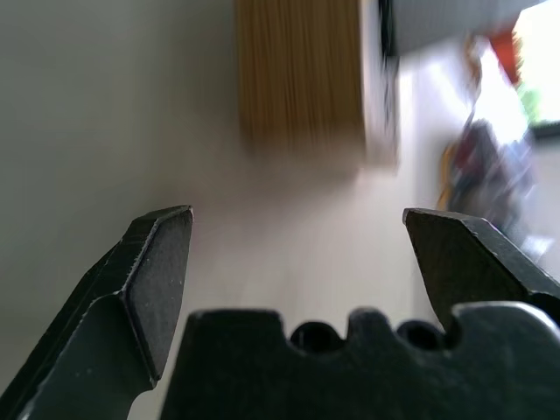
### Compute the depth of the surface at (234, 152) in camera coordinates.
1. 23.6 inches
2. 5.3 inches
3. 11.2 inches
2.

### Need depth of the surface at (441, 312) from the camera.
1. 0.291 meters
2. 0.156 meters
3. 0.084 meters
3.

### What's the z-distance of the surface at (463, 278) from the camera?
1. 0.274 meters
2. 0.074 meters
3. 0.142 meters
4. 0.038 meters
2.

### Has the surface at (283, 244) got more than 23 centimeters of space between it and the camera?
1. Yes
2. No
2.

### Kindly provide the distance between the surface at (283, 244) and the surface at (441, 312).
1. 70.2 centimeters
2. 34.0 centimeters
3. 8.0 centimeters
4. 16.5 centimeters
3.

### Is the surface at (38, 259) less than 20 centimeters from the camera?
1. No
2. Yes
2.

